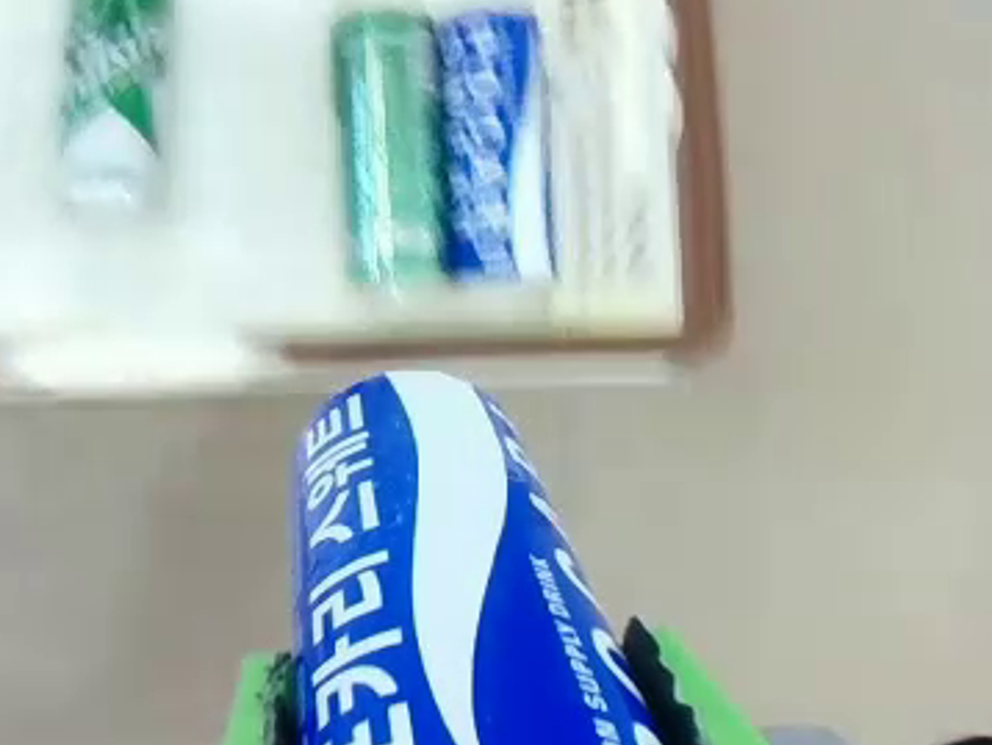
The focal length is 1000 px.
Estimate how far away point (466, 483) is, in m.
0.172
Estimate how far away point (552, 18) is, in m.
0.472
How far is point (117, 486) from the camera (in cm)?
49.3
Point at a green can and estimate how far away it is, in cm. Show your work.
Location: (383, 48)
Edges: (342, 148), (439, 144)
Size in pixels = √((439 − 342)² + (148 − 144)²) = 97 px
Actual size ≈ 4.5 cm
Depth = focal length × actual size / size in pixels = 1000 × 4.5 / 97 = 46.4 cm
